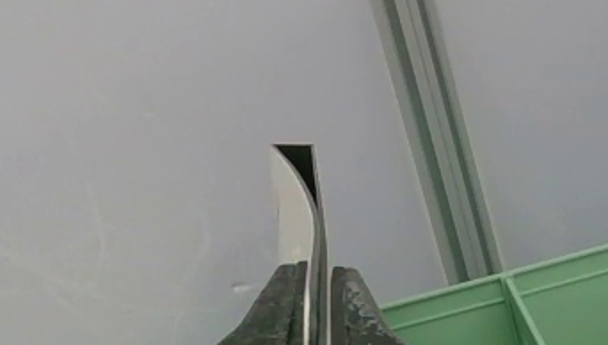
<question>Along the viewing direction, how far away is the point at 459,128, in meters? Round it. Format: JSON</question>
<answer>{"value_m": 0.53}</answer>
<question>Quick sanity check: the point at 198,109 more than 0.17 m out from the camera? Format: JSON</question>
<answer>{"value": true}</answer>
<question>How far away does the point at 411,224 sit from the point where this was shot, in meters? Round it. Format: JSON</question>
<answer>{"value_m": 0.53}</answer>
